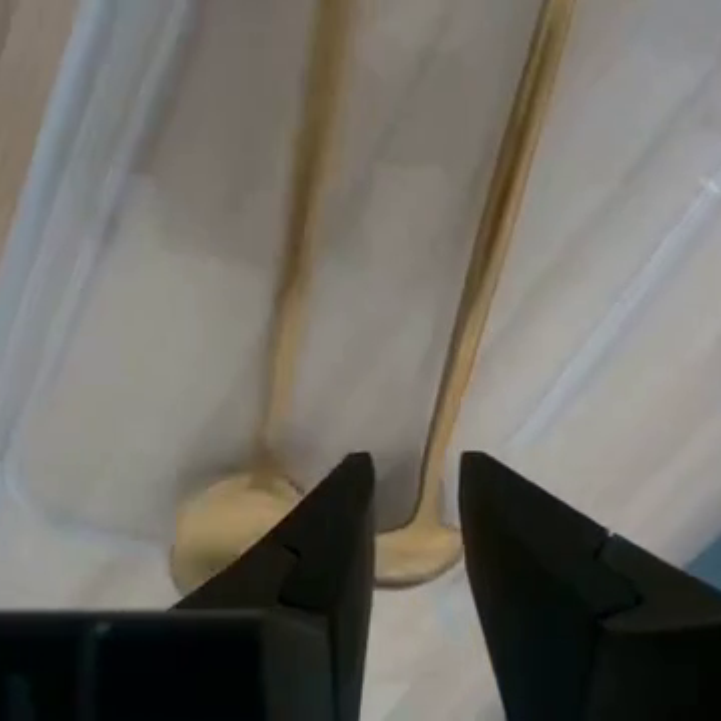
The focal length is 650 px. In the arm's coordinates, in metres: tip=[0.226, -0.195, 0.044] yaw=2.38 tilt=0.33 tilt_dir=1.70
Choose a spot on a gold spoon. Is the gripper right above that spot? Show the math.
Gold spoon: pixel (419, 549)
Spot straight below the gripper: (356, 335)
Gap right in the image ~ 0.013 m
Gap up in the image ~ -0.060 m
Image right, in the arm's axes = (cos(yaw), sin(yaw)) = (cos(2.38), sin(2.38)) = (-0.724, 0.690)
Image up, in the arm's axes = (-sin(yaw), cos(yaw)) = (-0.690, -0.724)
Move = gap right * image right + gap up * image up = 0.013 * (-0.724, 0.690) + (-0.060) * (-0.690, -0.724) = (0.032, 0.052) m
New position = tip + move = (0.226, -0.195) + (0.032, 0.052) = (0.258, -0.143) m
Distance to move = sqrt(0.032**2 + 0.052**2) = 0.061 m
Lined up (within 0.02 m)? 0.061 >= 0.02, so no
